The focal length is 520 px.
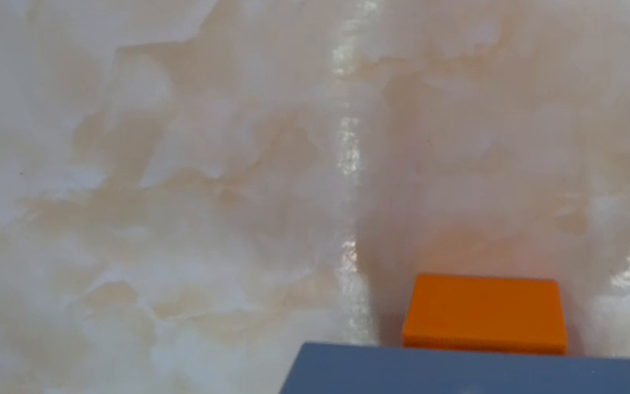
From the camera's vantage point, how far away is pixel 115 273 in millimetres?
137

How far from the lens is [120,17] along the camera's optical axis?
0.366ft

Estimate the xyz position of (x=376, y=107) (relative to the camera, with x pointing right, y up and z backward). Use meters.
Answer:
(0.013, 0.017, -0.103)

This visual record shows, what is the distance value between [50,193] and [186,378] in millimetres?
51

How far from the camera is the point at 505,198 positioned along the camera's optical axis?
10.1cm

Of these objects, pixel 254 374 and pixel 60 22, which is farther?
pixel 254 374

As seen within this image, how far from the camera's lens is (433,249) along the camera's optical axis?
111mm

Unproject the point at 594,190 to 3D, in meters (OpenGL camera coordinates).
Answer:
(0.056, 0.001, -0.095)

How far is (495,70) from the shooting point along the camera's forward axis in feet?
0.30

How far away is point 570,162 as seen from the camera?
94 mm

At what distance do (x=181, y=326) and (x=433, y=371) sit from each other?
7.1cm

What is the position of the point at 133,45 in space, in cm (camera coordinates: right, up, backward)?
(-3.4, 2.8, -11.3)

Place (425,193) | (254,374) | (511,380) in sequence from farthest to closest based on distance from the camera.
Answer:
1. (254,374)
2. (425,193)
3. (511,380)

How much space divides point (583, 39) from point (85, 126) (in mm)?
102

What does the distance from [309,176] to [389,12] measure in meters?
0.04

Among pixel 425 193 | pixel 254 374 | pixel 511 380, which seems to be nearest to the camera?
pixel 511 380

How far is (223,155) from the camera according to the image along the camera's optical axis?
0.383ft

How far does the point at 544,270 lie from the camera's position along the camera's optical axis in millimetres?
105

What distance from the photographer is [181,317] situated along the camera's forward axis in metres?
0.14

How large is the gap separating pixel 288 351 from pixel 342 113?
0.187 feet

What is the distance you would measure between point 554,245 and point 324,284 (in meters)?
0.05

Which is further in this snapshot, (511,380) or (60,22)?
(60,22)

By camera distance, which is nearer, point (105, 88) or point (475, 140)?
point (475, 140)
